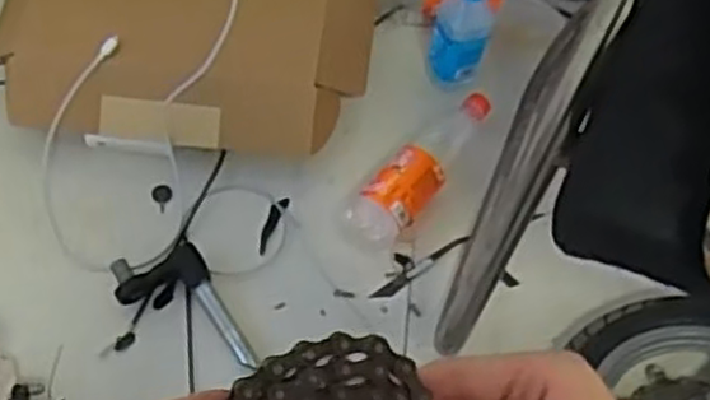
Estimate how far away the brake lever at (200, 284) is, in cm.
103.5
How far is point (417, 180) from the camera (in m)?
1.062
